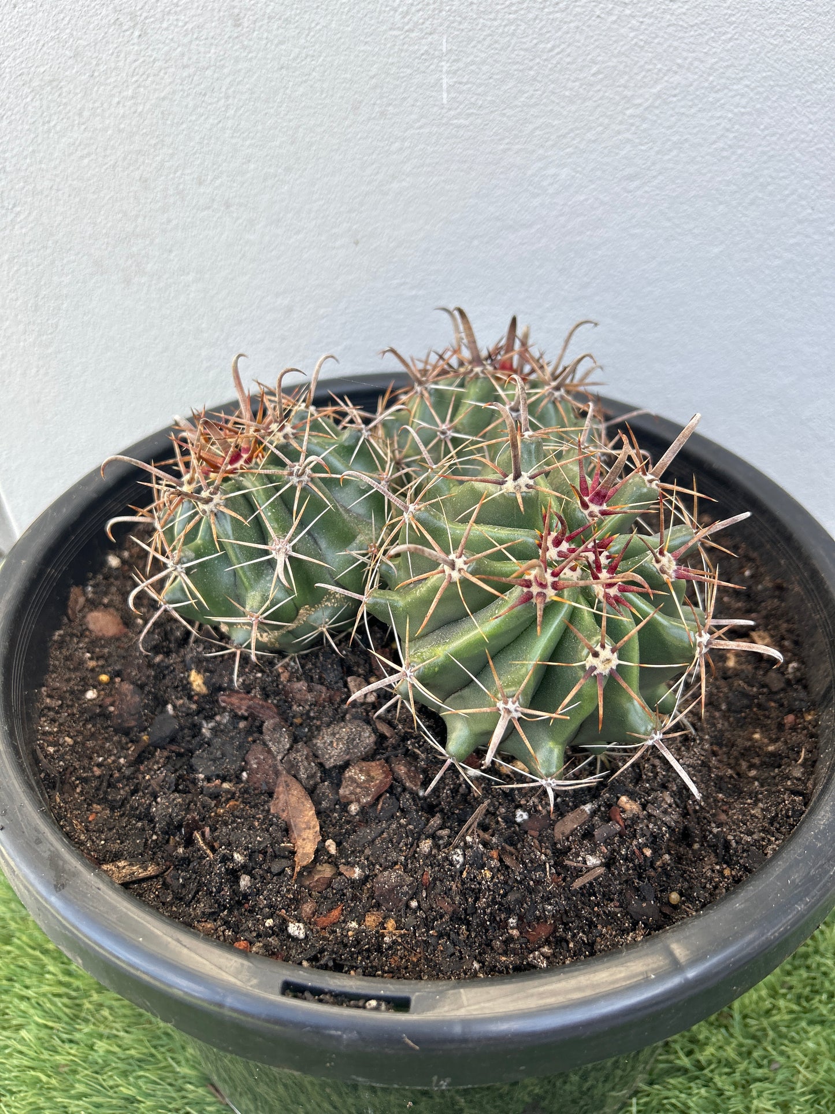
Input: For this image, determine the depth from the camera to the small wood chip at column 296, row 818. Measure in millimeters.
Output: 388
